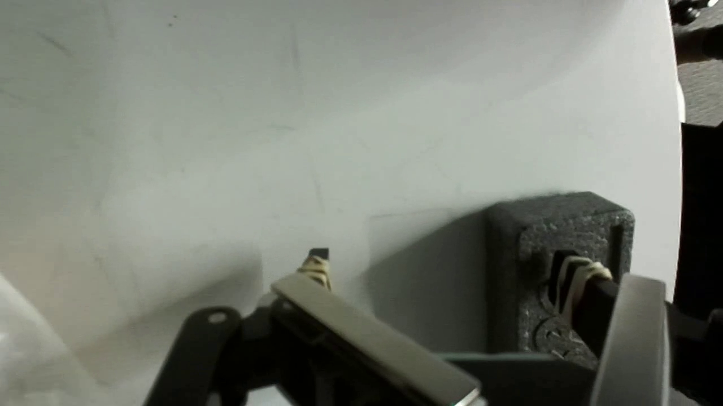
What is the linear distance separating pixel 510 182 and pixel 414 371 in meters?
0.121

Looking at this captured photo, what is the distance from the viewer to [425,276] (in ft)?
0.610

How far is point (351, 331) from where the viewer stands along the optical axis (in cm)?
9.1

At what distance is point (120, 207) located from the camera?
0.151m

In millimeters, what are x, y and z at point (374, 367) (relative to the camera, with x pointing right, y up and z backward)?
(2, -32, -81)

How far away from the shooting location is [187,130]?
147 mm

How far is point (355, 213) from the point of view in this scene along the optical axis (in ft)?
0.557

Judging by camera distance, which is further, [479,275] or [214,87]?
[479,275]

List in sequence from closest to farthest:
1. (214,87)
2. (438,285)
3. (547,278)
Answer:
1. (214,87)
2. (547,278)
3. (438,285)

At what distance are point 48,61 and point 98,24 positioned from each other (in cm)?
2.0

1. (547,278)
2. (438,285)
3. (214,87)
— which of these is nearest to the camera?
(214,87)

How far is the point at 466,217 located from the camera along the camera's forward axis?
0.180 meters

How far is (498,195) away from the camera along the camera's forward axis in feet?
0.589

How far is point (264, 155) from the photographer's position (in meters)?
0.155

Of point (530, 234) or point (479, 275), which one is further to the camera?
point (479, 275)

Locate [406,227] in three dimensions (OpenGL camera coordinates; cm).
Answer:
(1.8, -1.0, -17.6)

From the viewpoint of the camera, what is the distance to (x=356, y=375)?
0.088 m

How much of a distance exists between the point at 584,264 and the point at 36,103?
192 mm

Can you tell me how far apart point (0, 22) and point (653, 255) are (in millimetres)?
281

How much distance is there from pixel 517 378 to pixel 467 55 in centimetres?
11.7

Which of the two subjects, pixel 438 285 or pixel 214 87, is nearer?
pixel 214 87

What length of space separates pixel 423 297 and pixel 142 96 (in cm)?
13.8

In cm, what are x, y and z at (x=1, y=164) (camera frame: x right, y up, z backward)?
(-12.2, 1.4, -14.0)
